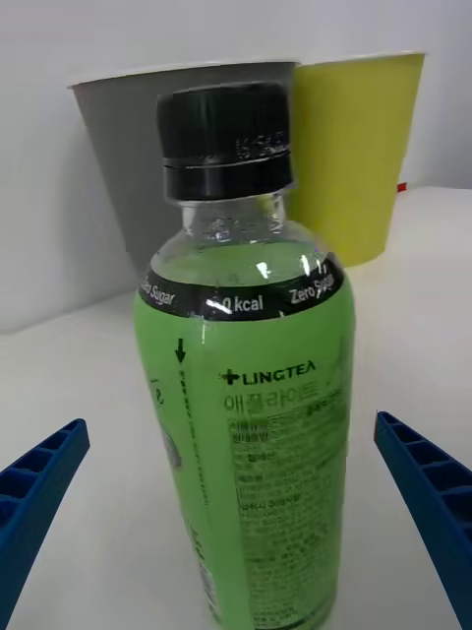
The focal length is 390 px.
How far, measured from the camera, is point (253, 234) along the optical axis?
9.2 cm

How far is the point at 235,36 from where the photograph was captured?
1.491ft

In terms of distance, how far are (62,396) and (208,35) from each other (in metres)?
0.42

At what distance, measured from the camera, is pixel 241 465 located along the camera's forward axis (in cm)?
10.1

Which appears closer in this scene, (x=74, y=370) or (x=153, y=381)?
(x=153, y=381)

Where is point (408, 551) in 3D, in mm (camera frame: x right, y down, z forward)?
(84, 114, 185)

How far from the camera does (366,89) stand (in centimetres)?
37.8

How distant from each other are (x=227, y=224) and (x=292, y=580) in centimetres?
12.0

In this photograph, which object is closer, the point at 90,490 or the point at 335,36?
the point at 90,490

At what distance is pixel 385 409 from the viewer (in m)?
0.27

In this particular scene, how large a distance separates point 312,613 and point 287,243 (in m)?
0.14

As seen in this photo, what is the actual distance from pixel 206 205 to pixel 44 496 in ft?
0.29

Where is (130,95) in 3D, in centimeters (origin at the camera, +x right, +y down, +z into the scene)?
(-7.5, -15.9, 27.6)

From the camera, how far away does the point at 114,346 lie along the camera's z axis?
1.258ft

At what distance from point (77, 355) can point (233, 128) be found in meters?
0.34

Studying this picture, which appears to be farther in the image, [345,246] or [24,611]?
[345,246]

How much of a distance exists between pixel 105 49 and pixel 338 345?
429 mm

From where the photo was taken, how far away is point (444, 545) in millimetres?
88

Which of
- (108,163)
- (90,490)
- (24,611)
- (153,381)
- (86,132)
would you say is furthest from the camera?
(86,132)

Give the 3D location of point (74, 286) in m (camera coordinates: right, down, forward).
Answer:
(-0.188, -0.035, 0.453)

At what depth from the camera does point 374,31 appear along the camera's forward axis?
0.57 meters

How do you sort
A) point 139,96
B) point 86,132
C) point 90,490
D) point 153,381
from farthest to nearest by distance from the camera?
point 86,132
point 139,96
point 90,490
point 153,381

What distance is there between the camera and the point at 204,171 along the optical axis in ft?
0.28
